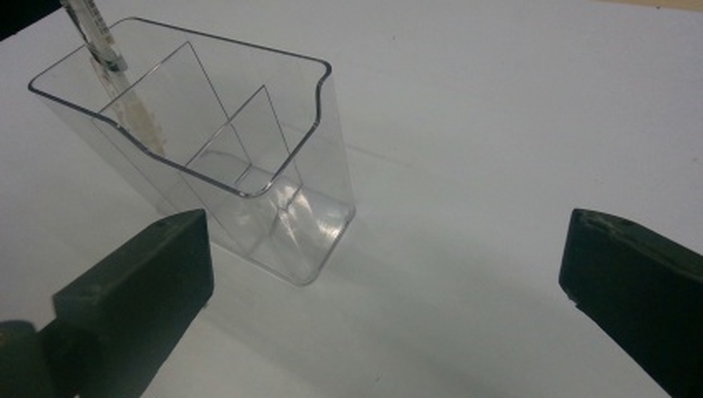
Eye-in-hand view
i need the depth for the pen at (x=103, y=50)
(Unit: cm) 17.5 cm
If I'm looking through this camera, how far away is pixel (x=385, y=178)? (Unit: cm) 23.2 cm
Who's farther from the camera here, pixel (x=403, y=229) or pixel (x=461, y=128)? pixel (x=461, y=128)
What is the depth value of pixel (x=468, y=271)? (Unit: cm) 19.1 cm
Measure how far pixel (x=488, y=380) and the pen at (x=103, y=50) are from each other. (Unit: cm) 24.0 cm
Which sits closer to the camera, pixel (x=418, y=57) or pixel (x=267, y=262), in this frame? pixel (x=267, y=262)
